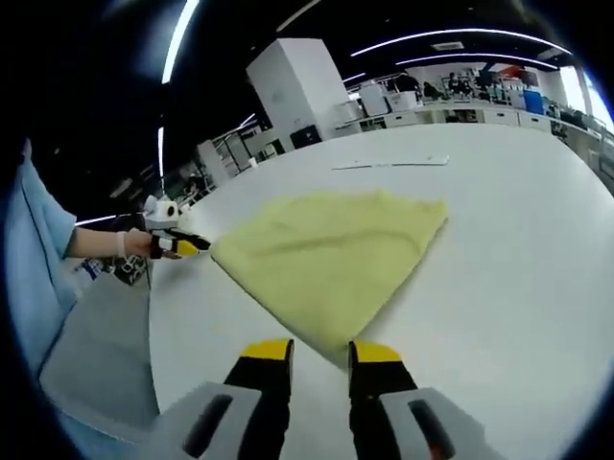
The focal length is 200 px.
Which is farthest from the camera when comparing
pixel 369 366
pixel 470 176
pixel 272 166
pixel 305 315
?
pixel 272 166

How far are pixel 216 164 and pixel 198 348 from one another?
18.770 feet

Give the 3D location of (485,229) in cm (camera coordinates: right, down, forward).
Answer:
(17.8, -1.6, 15.8)

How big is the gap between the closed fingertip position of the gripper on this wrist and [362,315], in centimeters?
3.0

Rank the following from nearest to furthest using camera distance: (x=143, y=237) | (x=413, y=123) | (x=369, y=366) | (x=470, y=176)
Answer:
1. (x=369, y=366)
2. (x=470, y=176)
3. (x=143, y=237)
4. (x=413, y=123)

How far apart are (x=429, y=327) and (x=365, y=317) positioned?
0.050 meters

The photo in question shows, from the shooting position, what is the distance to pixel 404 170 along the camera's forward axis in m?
0.349

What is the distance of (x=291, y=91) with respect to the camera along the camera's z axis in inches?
89.65

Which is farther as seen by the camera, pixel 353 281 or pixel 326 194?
pixel 326 194

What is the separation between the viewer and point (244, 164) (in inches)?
197.46

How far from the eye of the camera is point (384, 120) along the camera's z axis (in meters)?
1.932

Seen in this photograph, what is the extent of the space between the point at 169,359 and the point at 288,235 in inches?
9.81

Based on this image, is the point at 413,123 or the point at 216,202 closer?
the point at 216,202

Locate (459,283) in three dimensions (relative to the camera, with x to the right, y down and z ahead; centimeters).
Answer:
(11.6, 3.2, 13.4)

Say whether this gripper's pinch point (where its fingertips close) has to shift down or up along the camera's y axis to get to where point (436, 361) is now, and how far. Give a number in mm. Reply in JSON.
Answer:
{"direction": "down", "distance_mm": 21}

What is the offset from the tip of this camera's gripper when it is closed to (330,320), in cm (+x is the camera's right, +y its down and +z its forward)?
(0.0, 0.6, 2.6)

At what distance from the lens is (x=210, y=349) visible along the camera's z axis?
0.174 metres

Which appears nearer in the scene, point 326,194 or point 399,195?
point 399,195

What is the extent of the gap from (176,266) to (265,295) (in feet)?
1.193

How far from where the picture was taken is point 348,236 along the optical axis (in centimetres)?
23.3

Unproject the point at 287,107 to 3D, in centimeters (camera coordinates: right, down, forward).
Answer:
(-44.7, -205.8, 252.0)

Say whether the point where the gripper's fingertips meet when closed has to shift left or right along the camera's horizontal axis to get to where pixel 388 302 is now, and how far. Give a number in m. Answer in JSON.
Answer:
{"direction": "right", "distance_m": 0.046}

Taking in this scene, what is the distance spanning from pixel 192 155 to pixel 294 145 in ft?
11.498

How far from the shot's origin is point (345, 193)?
348 millimetres

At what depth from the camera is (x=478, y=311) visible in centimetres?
10.7

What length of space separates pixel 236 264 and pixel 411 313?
249 millimetres

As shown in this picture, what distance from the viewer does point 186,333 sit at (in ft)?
0.676
